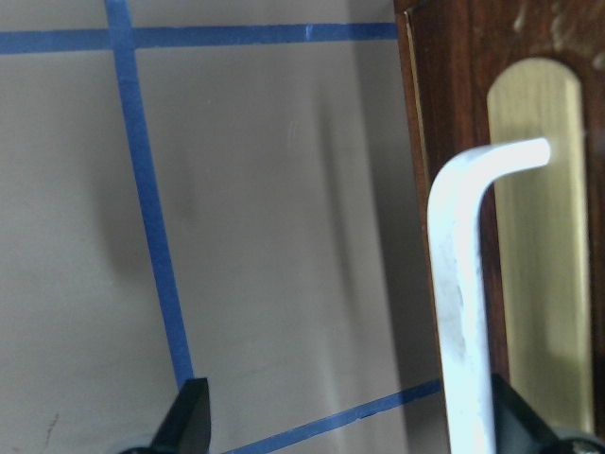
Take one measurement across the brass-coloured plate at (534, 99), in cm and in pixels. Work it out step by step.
Real span ≈ 12.6 cm
Edges: (532, 58), (553, 425)
Apparent span = √((553 − 532)² + (425 − 58)²) = 368 px
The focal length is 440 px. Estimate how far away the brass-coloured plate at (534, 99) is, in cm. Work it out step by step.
Distance from the camera = focal length × real span ÷ apparent span = 440 × 12.6 ÷ 368 = 15.1 cm
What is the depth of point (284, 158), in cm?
25.5
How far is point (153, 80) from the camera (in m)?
0.227
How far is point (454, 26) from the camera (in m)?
0.202
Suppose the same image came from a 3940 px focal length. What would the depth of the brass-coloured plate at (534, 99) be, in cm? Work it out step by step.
Distance from the camera = focal length × real span ÷ apparent span = 3940 × 12.6 ÷ 368 = 134.9 cm
